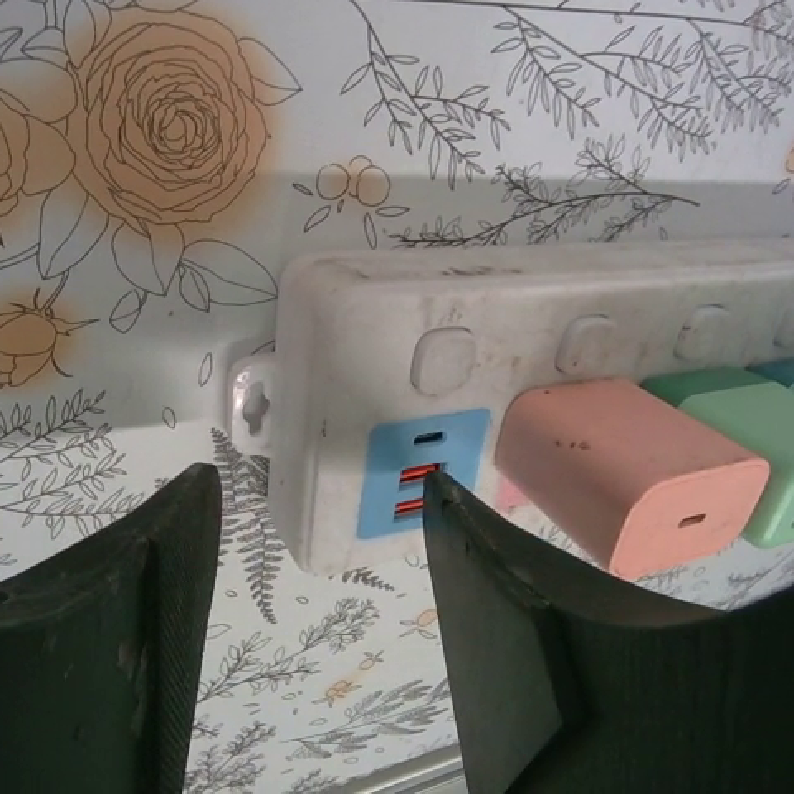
Along the camera's viewing axis, the salmon plug is 5.3 in out.
Along the camera's viewing axis, the blue USB panel is 6.1 in out.
Along the camera's viewing axis, the power strip is 5.3 in out.
Edge to edge, the salmon plug spans 2.3 in.
